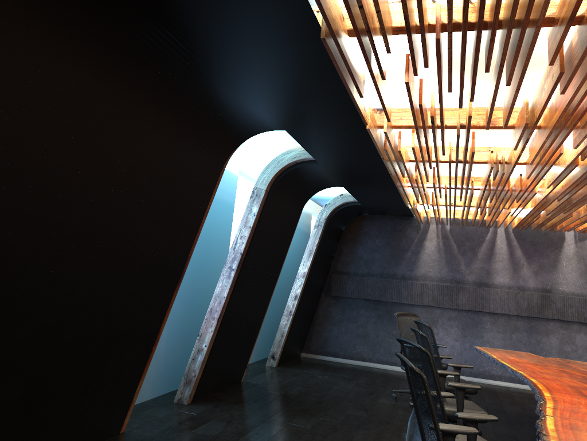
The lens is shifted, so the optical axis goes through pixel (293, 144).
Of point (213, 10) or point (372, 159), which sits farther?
point (372, 159)

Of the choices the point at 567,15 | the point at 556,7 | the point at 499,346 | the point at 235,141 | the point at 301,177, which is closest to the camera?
the point at 567,15

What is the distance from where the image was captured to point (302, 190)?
7.50 m

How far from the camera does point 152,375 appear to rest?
6.18 m

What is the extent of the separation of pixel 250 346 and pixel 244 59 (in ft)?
17.7

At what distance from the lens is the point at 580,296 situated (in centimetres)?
944

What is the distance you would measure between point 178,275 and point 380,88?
283cm

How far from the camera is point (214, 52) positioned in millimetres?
3472

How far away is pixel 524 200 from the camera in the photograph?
6959 mm

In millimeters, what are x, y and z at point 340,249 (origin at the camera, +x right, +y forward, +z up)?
(1031, 10961, -2275)

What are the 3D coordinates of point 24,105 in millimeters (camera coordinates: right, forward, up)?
(-1540, 2876, 223)

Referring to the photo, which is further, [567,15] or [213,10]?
[213,10]

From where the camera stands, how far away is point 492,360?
6540 mm

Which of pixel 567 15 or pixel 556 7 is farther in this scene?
pixel 556 7

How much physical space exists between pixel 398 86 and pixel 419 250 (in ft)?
20.5

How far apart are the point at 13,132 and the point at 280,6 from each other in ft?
5.49

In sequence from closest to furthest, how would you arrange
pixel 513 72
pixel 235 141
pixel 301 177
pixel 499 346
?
pixel 513 72 < pixel 235 141 < pixel 301 177 < pixel 499 346

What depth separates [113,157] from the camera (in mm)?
3665

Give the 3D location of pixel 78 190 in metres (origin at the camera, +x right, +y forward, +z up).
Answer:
(-1.47, 3.44, -0.31)

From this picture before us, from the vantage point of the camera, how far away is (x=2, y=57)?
2.67m

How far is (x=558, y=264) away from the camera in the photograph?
968 cm

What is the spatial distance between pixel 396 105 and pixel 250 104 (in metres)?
1.94

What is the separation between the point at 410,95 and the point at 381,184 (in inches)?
157
